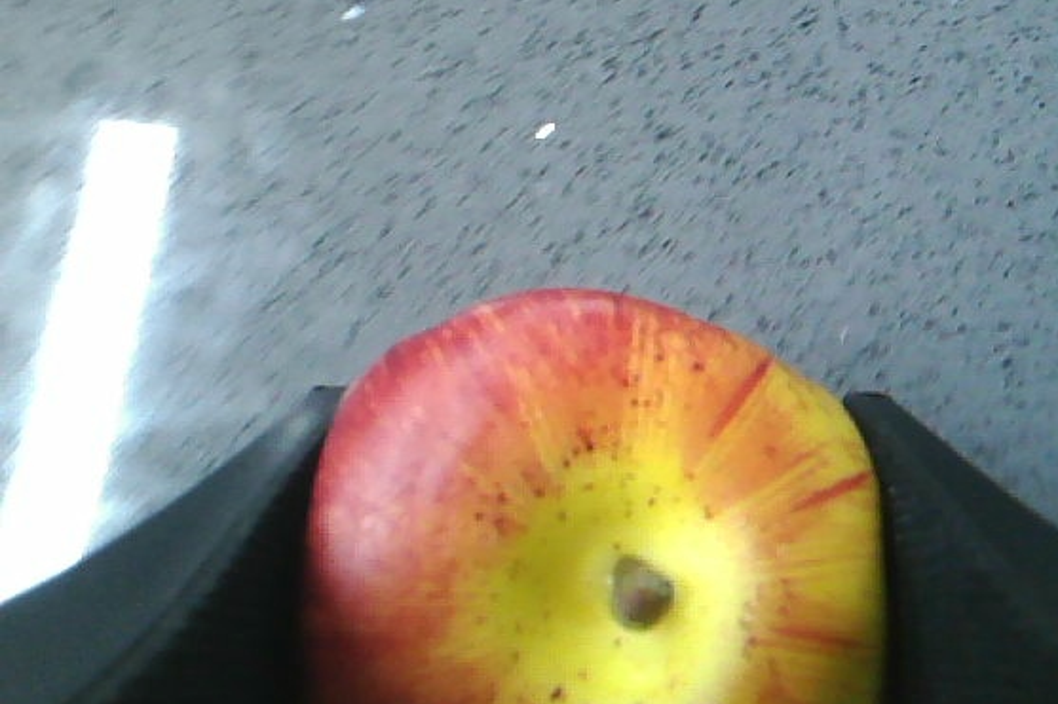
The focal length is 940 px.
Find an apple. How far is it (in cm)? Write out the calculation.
Pixel: (589, 505)
Edges: (314, 499), (878, 499)
Apparent size = 878 − 314 = 564 px
True size ≈ 5.9 cm
Distance from the camera = focal length × true size / apparent size = 940 × 5.9 / 564 = 9.8 cm
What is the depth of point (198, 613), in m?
0.080
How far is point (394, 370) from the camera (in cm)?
9.8
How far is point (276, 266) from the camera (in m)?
0.242
